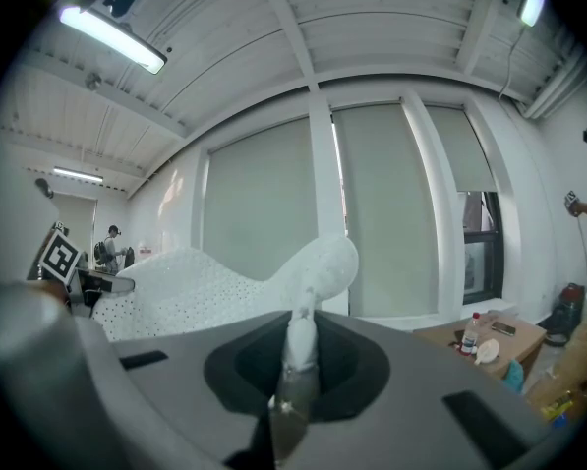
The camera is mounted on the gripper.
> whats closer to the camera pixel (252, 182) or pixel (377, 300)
Pixel (377, 300).
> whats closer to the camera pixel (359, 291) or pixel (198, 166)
Pixel (359, 291).
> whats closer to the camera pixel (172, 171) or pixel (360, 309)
Pixel (360, 309).
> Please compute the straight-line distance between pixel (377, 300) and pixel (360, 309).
0.16 m.
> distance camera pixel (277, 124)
1.57 m.
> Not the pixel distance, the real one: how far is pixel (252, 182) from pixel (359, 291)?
1.56 m.
